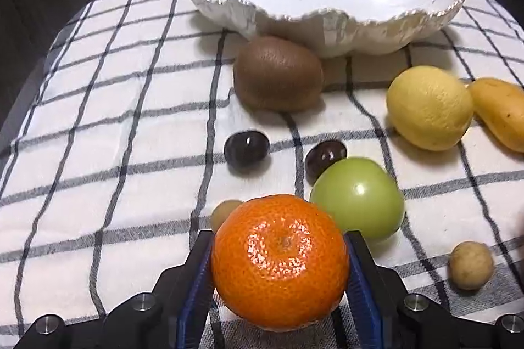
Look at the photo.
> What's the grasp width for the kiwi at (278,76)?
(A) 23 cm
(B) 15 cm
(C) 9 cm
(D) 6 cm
(D) 6 cm
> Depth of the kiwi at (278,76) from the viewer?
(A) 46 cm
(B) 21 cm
(B) 21 cm
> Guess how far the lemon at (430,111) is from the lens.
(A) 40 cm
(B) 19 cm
(B) 19 cm
